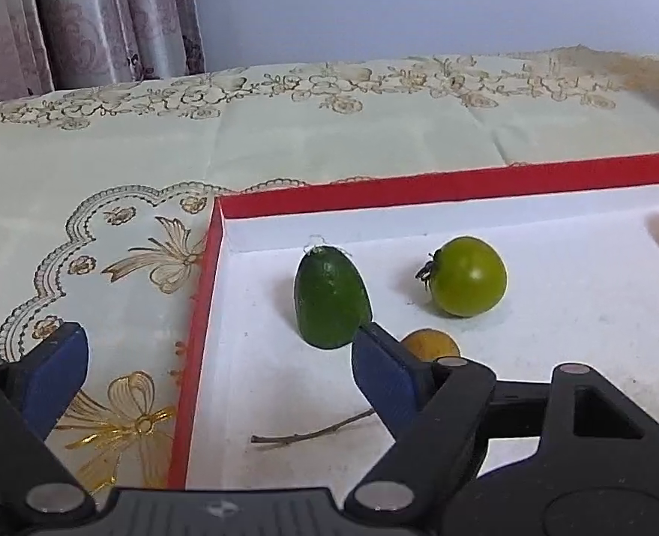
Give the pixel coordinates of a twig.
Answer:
(313, 435)

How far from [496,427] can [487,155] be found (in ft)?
1.036

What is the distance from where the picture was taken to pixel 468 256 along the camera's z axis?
0.240m

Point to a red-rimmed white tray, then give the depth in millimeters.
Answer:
[450,187], 298 millimeters

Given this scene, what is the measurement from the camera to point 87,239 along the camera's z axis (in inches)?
12.62

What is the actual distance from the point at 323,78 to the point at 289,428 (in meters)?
0.382

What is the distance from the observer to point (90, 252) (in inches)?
12.24

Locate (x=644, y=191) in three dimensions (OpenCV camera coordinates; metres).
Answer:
(0.199, -0.040, 0.309)

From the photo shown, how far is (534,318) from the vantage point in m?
0.252

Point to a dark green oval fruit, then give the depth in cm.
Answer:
[330,295], 23.1 cm

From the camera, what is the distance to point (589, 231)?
30.0 centimetres

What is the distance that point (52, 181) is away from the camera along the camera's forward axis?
37.9 cm

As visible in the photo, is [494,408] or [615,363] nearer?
[494,408]

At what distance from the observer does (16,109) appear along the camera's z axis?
512 millimetres

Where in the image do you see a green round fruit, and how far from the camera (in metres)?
[469, 276], 0.239 metres

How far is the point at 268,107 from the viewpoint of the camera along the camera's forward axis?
45.5cm

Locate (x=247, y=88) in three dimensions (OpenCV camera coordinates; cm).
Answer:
(-7.5, -16.8, 50.4)

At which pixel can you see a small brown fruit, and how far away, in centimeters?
[433,343], 21.0 centimeters

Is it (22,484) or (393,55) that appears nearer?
(22,484)

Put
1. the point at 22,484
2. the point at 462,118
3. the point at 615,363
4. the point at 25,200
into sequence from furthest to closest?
the point at 462,118 → the point at 25,200 → the point at 615,363 → the point at 22,484

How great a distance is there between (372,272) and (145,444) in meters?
0.138

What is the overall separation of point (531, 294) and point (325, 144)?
20.1 centimetres
